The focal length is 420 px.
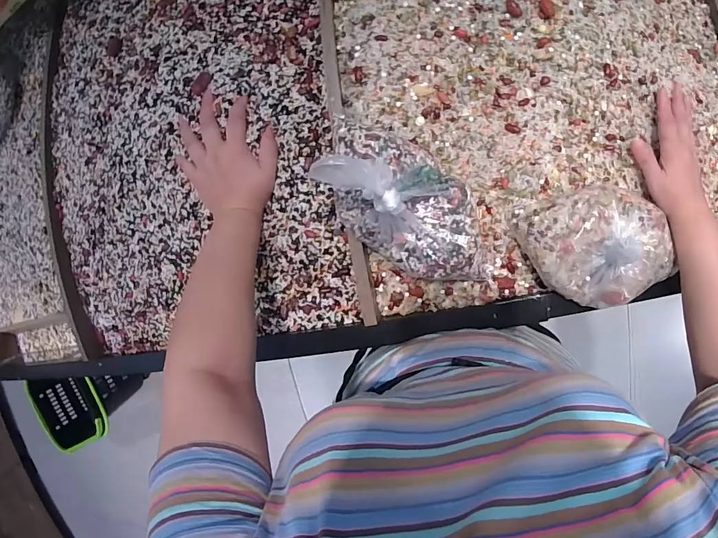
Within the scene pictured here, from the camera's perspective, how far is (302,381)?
1.431m

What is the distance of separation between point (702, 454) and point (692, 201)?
0.892ft

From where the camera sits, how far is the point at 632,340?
119.2 centimetres

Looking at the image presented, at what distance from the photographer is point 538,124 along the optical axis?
0.385 meters

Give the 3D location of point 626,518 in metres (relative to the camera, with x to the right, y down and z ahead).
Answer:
(0.130, 0.132, 0.157)

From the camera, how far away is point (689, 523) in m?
0.141

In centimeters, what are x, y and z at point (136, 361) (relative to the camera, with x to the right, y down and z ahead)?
(-34.3, 13.1, 56.2)

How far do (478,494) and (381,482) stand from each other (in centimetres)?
5.5

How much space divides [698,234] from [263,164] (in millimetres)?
475

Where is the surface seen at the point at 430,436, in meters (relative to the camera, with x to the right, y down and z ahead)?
(0.041, 0.103, 0.244)

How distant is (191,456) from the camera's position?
25.2 centimetres

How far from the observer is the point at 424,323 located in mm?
477

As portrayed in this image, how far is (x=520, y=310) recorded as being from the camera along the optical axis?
1.463 ft

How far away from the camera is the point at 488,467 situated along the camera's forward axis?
0.698 ft

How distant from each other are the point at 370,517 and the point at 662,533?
0.156 meters

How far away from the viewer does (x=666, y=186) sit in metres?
0.349
